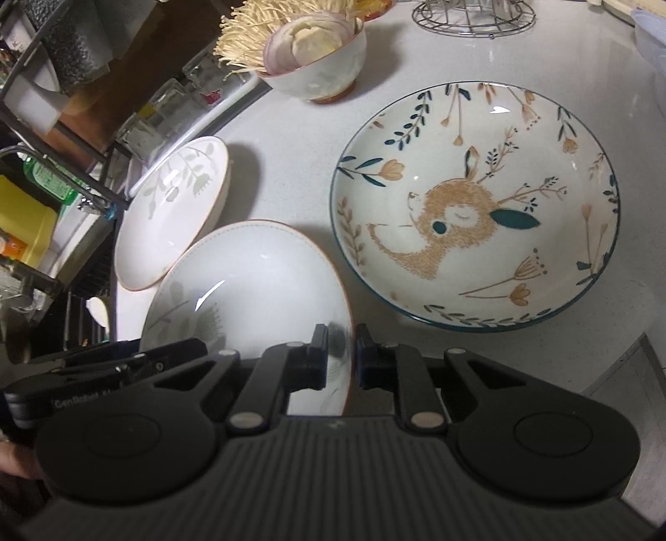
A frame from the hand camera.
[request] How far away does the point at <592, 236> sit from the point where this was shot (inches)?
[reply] Somewhere near 4.9 inches.
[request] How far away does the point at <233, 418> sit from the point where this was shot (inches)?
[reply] Somewhere near 2.2 inches.
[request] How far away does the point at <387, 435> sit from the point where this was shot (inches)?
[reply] Somewhere near 2.0 inches.
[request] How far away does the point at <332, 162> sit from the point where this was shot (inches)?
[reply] Somewhere near 9.9 inches.
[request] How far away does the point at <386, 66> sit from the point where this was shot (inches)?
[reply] Somewhere near 11.3 inches.
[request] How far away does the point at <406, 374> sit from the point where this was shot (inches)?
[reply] Somewhere near 3.0 inches.
